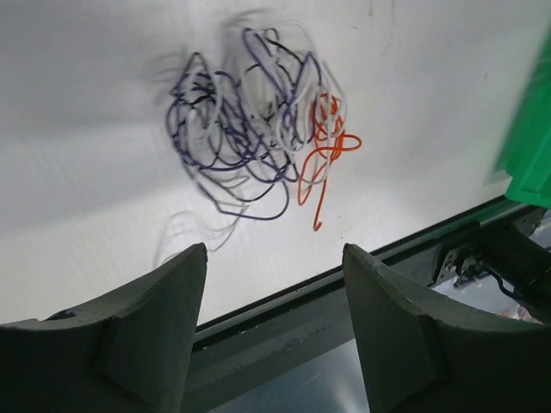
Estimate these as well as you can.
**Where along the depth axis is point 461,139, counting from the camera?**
Around 12.4 inches.

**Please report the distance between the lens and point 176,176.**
Around 8.3 inches.

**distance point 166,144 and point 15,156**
Around 2.9 inches.

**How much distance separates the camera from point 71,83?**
Around 6.2 inches.

